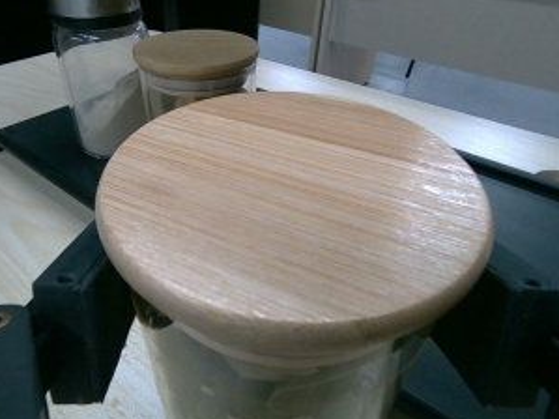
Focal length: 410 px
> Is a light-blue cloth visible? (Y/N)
N
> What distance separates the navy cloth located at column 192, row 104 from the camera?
I can't answer that: there isn't a navy cloth in the photo.
> Locate a round wooden lid and estimate the distance from the camera (centimeters).
column 294, row 206, 6.9 cm
> From the point at column 316, row 124, how far is the point at column 477, row 202?
Around 3.5 cm, point to point.
> Which is the far one, the point at column 53, row 137 or the point at column 290, row 139?
Farther: the point at column 53, row 137
